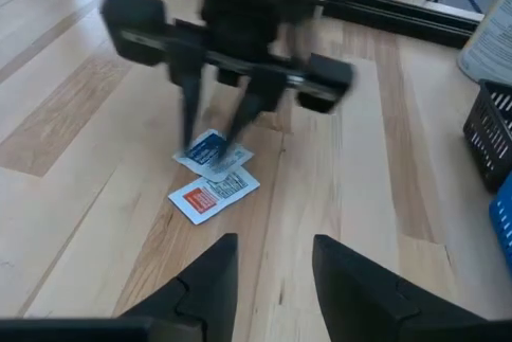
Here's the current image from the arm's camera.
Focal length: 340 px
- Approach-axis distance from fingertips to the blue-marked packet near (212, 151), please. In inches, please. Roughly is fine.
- About 7in, forward only.
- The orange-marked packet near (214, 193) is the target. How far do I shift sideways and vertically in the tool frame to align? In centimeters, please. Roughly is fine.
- Shift 3cm to the left and 4cm down.
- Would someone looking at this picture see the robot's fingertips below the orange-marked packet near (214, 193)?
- Yes.
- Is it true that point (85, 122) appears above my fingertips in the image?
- Yes.
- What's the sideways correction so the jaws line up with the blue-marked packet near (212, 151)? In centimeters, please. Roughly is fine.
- Maybe 4cm to the left.
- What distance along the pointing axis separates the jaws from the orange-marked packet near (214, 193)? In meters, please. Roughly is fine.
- The orange-marked packet near (214, 193): 0.15m.
